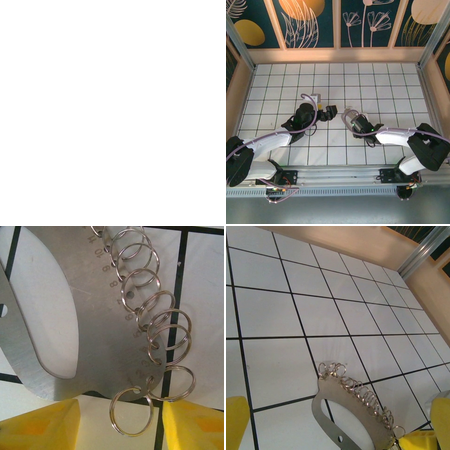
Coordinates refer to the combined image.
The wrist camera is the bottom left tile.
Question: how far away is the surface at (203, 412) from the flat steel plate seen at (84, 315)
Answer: Around 0.074 meters, point to point.

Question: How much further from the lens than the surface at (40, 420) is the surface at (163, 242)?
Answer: Approximately 0.033 meters.

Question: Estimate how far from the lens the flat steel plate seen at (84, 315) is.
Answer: It's roughly 0.103 meters from the lens.

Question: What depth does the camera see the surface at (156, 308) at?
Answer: It's 0.100 meters away.

